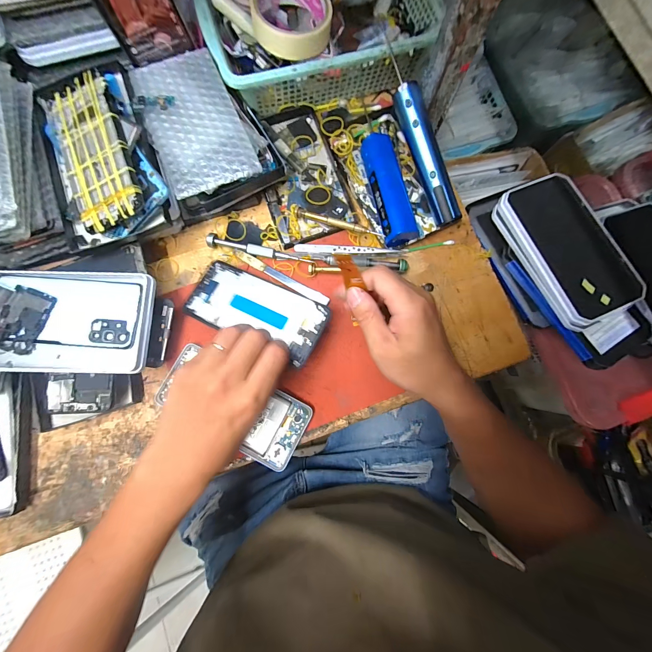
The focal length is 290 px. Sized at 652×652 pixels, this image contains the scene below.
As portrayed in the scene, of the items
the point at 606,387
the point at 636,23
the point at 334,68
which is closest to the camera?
the point at 636,23

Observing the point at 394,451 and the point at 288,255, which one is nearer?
the point at 288,255

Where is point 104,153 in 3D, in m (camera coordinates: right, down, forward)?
(-0.218, -0.169, 0.287)

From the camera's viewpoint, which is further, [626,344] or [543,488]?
[626,344]

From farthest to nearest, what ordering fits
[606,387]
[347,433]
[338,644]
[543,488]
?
[347,433], [606,387], [543,488], [338,644]

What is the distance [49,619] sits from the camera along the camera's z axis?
0.22 metres

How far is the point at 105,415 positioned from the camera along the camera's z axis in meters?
0.32

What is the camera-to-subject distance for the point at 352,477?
0.44m

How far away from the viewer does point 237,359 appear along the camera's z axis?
0.780ft

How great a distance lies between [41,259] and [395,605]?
0.50m

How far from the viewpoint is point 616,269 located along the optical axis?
1.070 ft

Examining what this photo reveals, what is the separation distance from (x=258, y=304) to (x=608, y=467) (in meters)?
0.55

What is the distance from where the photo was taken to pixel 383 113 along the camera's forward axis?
37.8 centimetres

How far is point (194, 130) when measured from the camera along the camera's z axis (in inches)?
12.14

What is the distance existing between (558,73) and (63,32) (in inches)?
28.58

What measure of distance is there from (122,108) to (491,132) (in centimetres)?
53.5

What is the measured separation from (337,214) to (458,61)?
178 millimetres

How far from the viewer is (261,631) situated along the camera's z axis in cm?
26.2

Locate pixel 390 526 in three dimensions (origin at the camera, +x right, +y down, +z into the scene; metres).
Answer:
(0.074, 0.231, 0.338)

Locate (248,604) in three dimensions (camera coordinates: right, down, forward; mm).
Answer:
(-77, 275, 290)

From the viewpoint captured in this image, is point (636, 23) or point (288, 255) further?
point (288, 255)

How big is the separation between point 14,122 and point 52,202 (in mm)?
70

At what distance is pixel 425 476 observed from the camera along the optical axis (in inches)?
16.80
